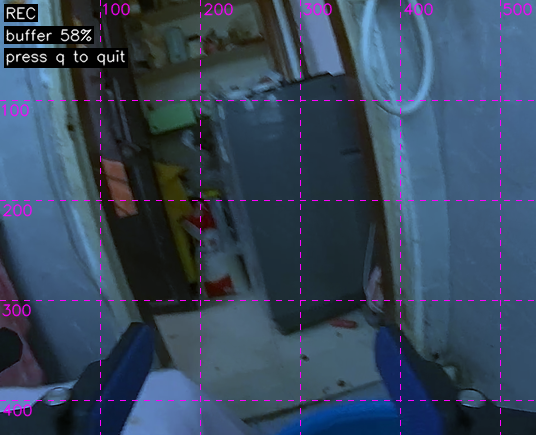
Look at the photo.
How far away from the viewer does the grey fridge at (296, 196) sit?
about 113.2cm
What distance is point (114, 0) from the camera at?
about 130.8cm
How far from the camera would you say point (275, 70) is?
about 189.1cm
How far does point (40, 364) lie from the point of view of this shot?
about 72.1cm
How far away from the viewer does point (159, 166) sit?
about 160.0cm
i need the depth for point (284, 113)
about 107.7cm
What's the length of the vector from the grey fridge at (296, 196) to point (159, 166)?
about 79.0cm
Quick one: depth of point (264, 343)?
about 122.8cm
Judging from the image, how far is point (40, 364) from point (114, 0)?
about 156.6cm
